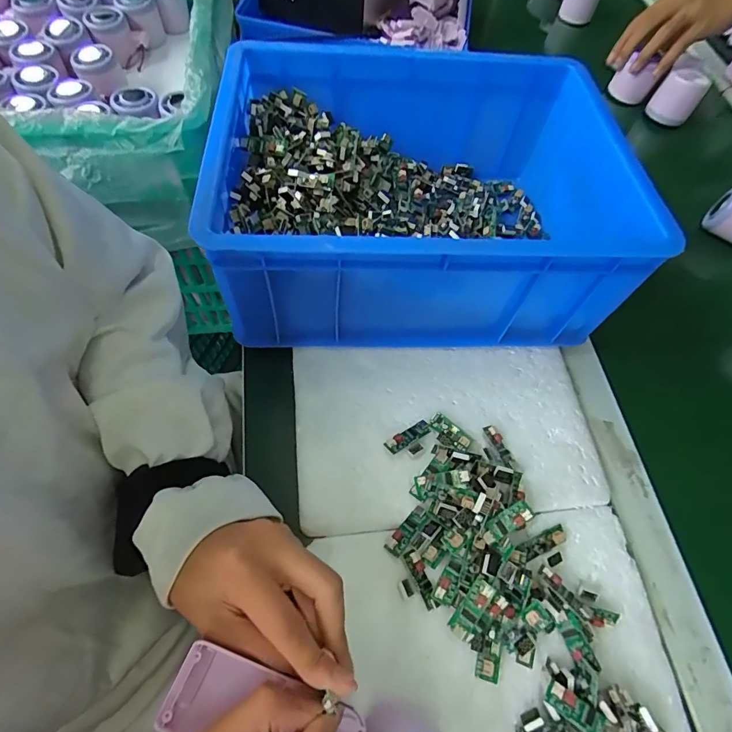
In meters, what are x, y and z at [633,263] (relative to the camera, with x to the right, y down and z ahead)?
(0.191, -0.073, 0.299)

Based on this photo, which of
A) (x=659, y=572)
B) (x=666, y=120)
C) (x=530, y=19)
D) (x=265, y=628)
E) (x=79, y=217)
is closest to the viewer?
(x=265, y=628)

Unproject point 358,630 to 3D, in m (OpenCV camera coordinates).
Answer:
(-0.005, 0.179, 0.281)

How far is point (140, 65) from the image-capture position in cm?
60.6

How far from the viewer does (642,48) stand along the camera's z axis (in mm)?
582

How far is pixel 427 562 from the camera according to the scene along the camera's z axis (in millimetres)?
299

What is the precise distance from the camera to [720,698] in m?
0.288

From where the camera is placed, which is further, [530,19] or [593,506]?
[530,19]

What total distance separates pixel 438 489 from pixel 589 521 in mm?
131

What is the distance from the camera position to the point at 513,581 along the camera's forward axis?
288 mm

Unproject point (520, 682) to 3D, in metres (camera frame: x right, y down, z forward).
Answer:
(0.103, 0.210, 0.275)

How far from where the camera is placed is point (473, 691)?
10.69 inches

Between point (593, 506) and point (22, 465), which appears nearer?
point (22, 465)

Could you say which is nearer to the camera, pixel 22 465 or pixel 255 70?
pixel 22 465

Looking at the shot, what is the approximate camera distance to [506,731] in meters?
0.264

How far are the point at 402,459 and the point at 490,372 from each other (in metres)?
0.117

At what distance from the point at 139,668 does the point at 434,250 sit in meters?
0.387

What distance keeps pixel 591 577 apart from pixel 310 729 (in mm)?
224

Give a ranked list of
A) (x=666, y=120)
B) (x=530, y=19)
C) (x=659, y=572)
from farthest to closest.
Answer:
(x=530, y=19)
(x=666, y=120)
(x=659, y=572)

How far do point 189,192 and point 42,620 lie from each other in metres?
0.412

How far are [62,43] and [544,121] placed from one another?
2.018 ft

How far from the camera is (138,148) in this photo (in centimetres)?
41.3

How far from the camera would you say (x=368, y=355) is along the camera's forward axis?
0.378 m
